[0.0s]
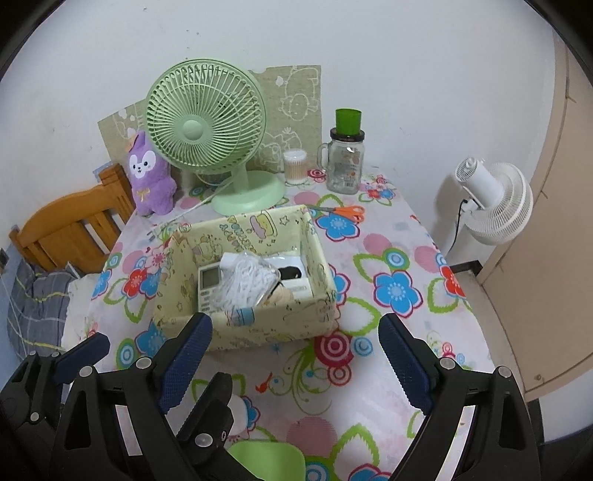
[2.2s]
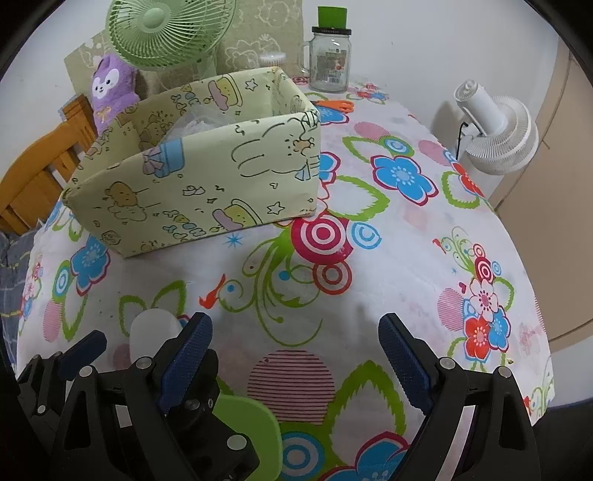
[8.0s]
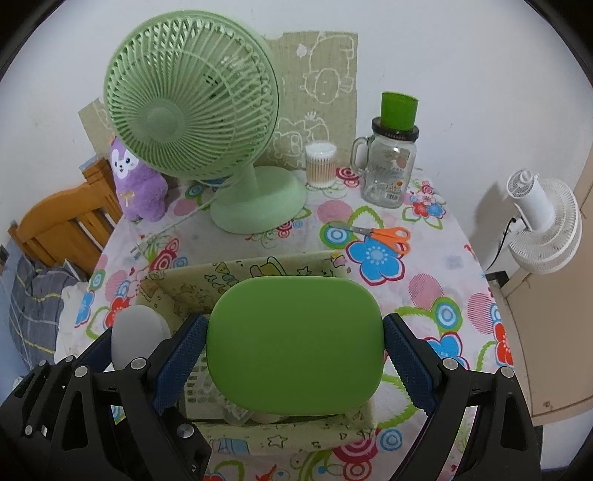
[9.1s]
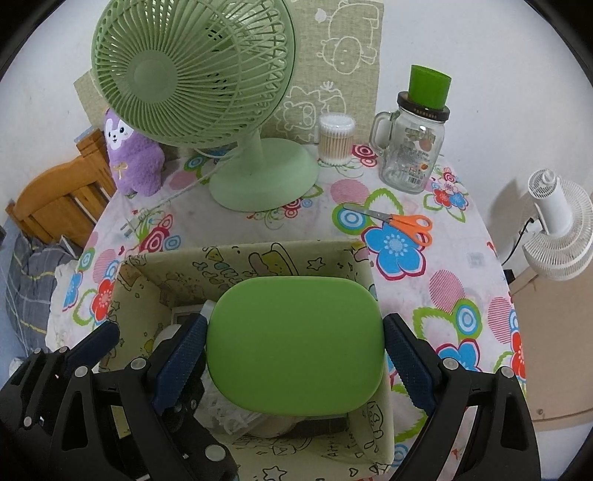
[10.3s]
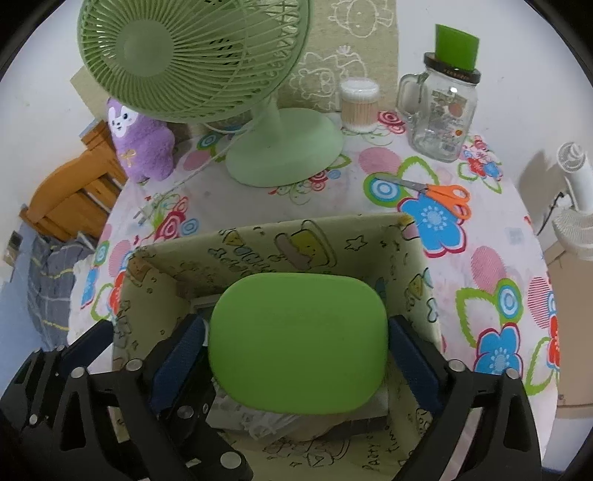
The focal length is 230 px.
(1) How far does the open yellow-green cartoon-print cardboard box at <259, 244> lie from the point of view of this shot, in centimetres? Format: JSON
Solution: {"result_cm": 13.6}
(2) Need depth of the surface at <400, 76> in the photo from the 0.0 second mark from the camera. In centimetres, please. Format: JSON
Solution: {"result_cm": 40.5}
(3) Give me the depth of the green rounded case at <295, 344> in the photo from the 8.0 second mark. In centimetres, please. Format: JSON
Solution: {"result_cm": 10.3}
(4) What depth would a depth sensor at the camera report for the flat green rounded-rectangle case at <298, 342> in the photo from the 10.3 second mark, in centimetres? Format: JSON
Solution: {"result_cm": 10.2}
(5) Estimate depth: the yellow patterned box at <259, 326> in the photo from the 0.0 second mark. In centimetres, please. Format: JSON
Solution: {"result_cm": 22.4}
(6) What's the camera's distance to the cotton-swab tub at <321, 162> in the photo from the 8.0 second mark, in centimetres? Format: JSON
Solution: {"result_cm": 36.5}
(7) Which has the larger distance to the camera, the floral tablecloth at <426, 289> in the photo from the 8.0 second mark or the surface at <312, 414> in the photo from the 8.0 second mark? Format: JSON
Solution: {"result": "floral tablecloth at <426, 289> in the photo from the 8.0 second mark"}
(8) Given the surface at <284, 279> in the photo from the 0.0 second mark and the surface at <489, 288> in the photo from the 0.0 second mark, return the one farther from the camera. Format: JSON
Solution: {"result": "surface at <489, 288> in the photo from the 0.0 second mark"}
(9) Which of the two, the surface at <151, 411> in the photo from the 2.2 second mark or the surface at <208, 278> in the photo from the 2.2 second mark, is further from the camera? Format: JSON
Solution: {"result": "surface at <208, 278> in the photo from the 2.2 second mark"}
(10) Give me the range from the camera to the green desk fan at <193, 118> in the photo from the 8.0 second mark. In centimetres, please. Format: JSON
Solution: {"result_cm": 16.6}
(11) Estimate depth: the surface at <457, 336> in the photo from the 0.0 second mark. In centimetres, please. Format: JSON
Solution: {"result_cm": 25.7}
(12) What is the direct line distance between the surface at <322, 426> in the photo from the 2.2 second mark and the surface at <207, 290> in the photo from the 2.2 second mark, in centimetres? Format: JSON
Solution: {"result_cm": 13.0}
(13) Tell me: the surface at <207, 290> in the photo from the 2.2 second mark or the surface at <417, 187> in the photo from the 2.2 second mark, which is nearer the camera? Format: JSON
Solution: {"result": "surface at <207, 290> in the photo from the 2.2 second mark"}
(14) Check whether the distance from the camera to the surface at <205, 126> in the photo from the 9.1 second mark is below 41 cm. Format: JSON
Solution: {"result": true}
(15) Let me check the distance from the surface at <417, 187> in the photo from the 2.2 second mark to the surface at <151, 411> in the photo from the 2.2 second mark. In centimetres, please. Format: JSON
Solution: {"result_cm": 27.5}
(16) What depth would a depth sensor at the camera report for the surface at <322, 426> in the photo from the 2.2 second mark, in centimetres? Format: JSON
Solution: {"result_cm": 11.6}
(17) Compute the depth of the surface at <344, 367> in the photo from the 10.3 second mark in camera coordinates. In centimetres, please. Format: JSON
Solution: {"result_cm": 9.7}
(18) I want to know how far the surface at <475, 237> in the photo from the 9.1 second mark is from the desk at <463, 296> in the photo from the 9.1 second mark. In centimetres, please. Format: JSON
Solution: {"result_cm": 10.9}
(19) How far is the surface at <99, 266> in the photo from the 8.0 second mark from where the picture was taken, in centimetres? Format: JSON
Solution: {"result_cm": 34.3}
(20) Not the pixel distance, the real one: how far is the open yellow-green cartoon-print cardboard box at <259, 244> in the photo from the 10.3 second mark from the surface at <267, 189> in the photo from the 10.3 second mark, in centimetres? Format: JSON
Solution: {"result_cm": 15.7}
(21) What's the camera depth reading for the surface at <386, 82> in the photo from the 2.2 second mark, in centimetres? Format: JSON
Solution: {"result_cm": 45.7}
